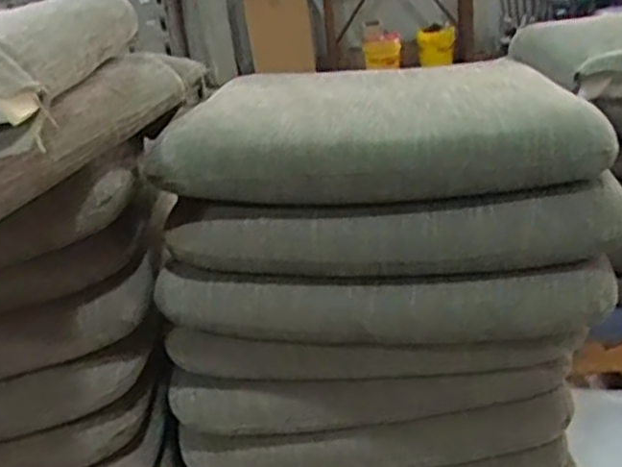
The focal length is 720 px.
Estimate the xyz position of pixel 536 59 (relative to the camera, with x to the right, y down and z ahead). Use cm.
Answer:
(38.9, -30.1, 123.9)

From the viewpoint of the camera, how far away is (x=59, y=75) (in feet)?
1.87

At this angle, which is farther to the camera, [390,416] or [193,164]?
[390,416]

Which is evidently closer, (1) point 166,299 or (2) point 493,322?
(2) point 493,322

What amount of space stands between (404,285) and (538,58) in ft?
2.49

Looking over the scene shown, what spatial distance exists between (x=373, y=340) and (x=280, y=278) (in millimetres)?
104

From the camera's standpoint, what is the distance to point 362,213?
0.63m

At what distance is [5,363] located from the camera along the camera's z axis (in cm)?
69.6

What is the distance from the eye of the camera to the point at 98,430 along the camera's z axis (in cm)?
73.2

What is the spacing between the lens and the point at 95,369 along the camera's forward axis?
2.365 feet

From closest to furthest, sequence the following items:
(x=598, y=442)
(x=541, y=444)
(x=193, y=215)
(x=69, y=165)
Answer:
(x=69, y=165) < (x=193, y=215) < (x=541, y=444) < (x=598, y=442)

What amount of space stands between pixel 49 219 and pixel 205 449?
30.3 centimetres

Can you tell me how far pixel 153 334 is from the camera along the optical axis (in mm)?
749

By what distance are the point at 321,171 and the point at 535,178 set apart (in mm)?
184

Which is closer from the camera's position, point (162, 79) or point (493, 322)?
point (493, 322)

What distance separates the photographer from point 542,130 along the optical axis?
61.0 centimetres

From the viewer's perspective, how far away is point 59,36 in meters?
0.61

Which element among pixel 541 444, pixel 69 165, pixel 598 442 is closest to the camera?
pixel 69 165

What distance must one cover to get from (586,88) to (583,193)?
1.406 ft

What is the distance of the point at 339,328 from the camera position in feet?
2.18

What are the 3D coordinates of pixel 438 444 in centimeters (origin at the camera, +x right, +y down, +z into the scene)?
(13.7, 22.6, 77.2)

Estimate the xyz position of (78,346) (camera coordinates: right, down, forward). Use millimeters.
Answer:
(-223, 108, 700)

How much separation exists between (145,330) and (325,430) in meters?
0.21
